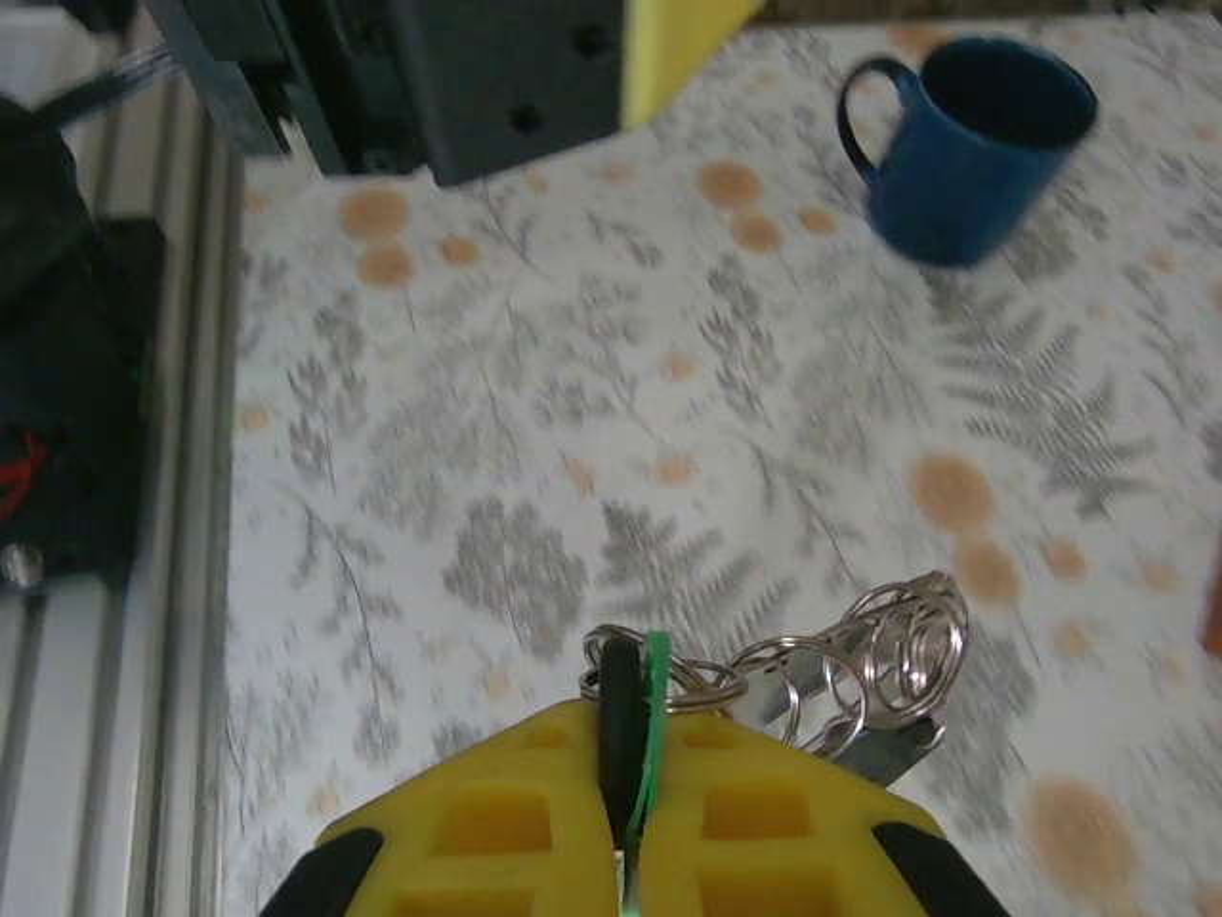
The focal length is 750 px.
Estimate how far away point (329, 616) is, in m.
0.298
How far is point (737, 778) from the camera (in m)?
0.071
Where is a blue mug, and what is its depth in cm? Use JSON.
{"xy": [974, 144], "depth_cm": 34.2}
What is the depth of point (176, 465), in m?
0.325
